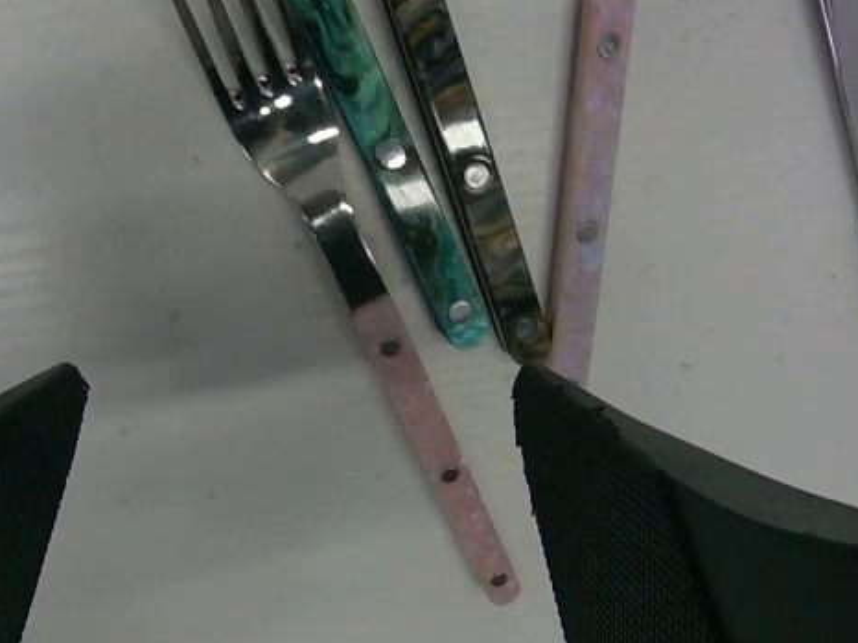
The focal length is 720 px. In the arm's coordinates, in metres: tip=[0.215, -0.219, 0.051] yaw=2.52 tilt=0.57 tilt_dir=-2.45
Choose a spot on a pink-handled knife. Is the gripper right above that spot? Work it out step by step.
Pink-handled knife: at (588, 164)
Going straight down, the gripper lands at: (268, 343)
Error right in the image ≈ 0.081 m
Error up in the image ≈ 0.047 m
Image right, in the arm's axes = (cos(yaw), sin(yaw)) = (cos(2.52), sin(2.52)) = (-0.813, 0.582)
Image up, in the arm's axes = (-sin(yaw), cos(yaw)) = (-0.582, -0.813)
Move = error right × image right + error up × image up = 0.081 × (-0.813, 0.582) + 0.047 × (-0.582, -0.813) = (-0.093, 0.009) m
New position = tip + move = (0.215, -0.219) + (-0.093, 0.009) = (0.122, -0.210) m
Distance to move = √((-0.093)² + 0.009²) = 0.093 m
Lined up (within 0.02 m)? 0.093 ≥ 0.02, so no
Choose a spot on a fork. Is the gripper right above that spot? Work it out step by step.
Fork: at (282, 118)
Going straight down, the gripper lands at: (268, 343)
Error right in the image ≈ 0.004 m
Error up in the image ≈ 0.058 m
Image right, in the arm's axes = (cos(yaw), sin(yaw)) = (cos(2.52), sin(2.52)) = (-0.813, 0.582)
Image up, in the arm's axes = (-sin(yaw), cos(yaw)) = (-0.582, -0.813)
Move = error right × image right + error up × image up = 0.004 × (-0.813, 0.582) + 0.058 × (-0.582, -0.813) = (-0.037, -0.045) m
New position = tip + move = (0.215, -0.219) + (-0.037, -0.045) = (0.178, -0.264) m
Distance to move = √((-0.037)² + (-0.045)²) = 0.058 m
Lined up (within 0.02 m)? 0.058 ≥ 0.02, so no
